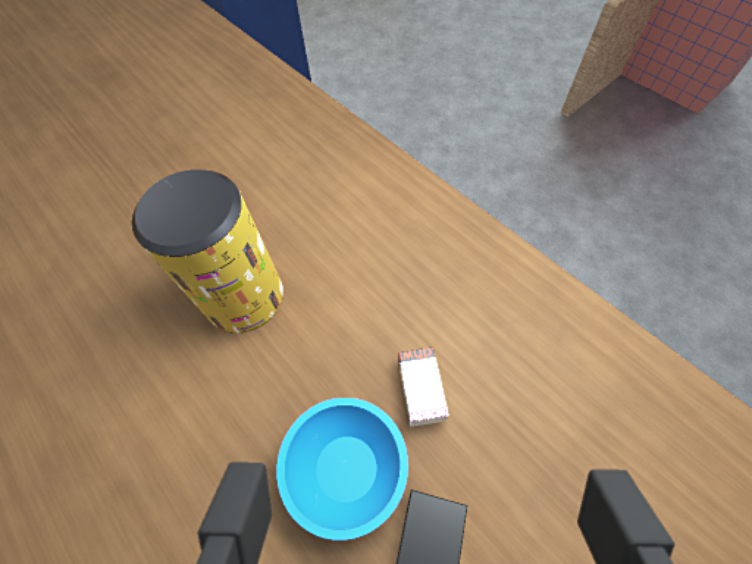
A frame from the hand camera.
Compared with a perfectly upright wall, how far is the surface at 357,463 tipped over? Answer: 90°
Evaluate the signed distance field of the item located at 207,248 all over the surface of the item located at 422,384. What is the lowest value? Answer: 107 millimetres
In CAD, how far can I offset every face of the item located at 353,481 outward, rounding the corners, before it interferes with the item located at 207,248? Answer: 88 millimetres
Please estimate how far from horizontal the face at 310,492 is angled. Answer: 54°
